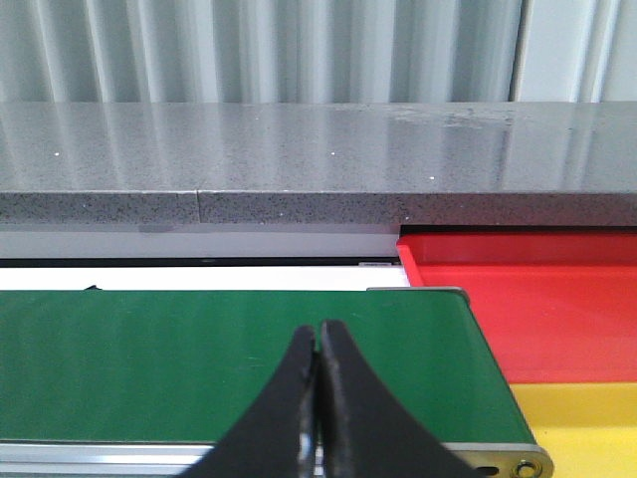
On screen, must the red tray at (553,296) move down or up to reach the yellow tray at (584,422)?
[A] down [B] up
[A]
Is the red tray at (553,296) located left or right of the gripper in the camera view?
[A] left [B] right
[B]
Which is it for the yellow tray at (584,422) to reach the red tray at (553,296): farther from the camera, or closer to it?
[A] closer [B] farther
[B]
